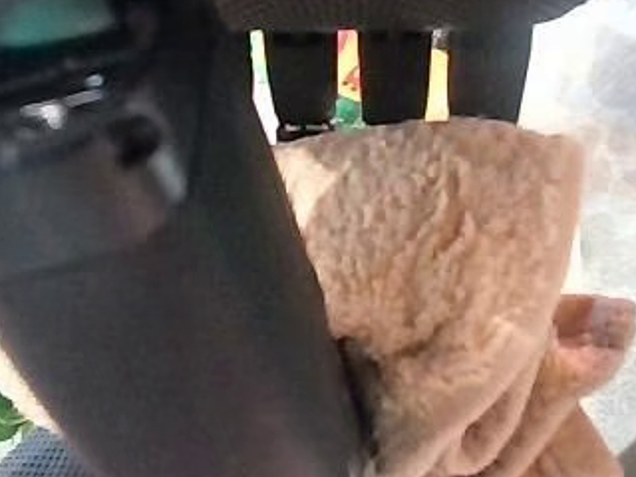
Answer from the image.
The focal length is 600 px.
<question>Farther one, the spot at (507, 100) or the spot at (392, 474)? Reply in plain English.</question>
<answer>The spot at (507, 100), it's more distant.</answer>
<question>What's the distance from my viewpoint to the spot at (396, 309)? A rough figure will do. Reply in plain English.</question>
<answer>Around 77 millimetres.</answer>
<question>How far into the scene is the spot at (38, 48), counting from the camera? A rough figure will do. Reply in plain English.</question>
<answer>Roughly 54 millimetres from the viewpoint.</answer>
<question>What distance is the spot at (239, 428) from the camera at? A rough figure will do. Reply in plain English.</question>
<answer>73 millimetres.</answer>
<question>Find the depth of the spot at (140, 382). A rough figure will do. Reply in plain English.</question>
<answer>I'd estimate 66 millimetres.</answer>
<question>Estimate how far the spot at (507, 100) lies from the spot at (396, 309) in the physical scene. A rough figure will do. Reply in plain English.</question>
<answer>Estimated: 51 millimetres.</answer>
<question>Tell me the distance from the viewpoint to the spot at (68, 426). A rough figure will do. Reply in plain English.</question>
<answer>Approximately 70 millimetres.</answer>
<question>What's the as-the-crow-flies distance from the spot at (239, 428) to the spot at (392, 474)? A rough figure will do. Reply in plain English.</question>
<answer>Somewhere around 24 millimetres.</answer>
